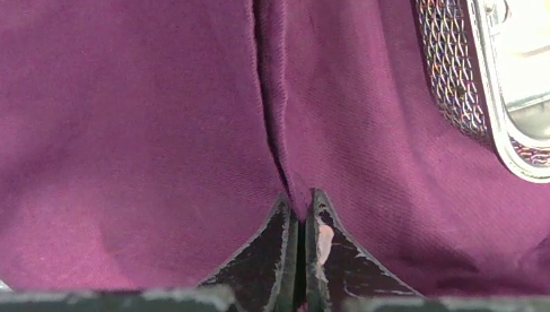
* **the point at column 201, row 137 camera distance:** 218 millimetres.
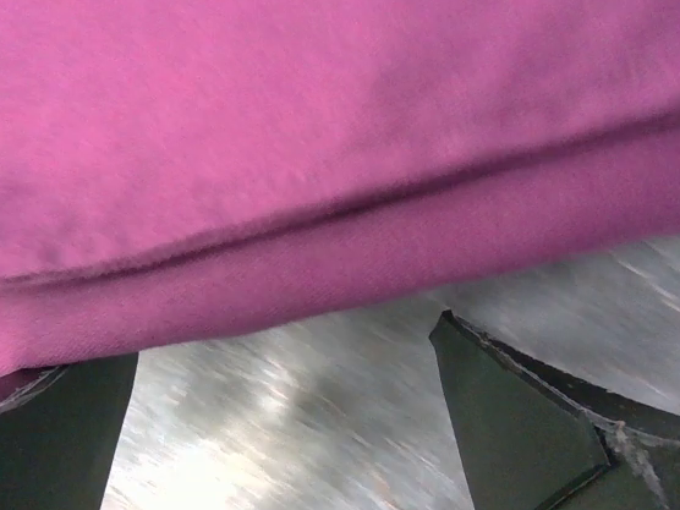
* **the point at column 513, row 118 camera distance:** 144 millimetres.
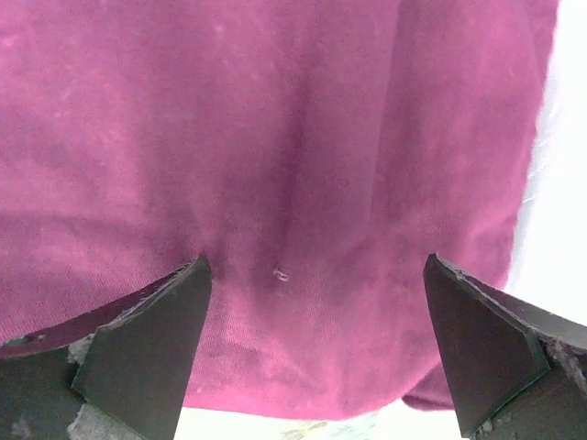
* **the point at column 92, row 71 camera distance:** 123 millimetres.
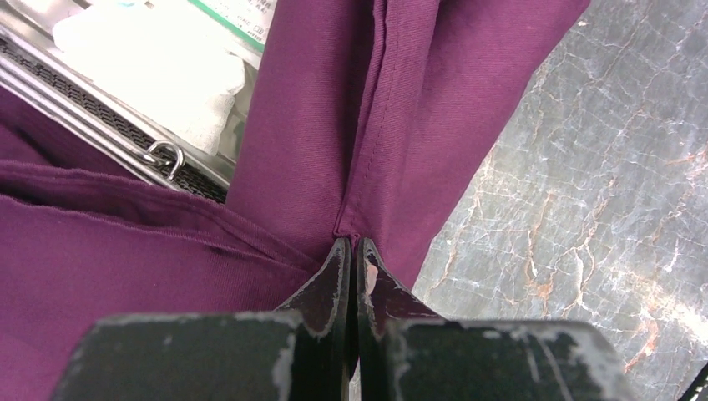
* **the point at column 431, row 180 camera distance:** 177 millimetres.
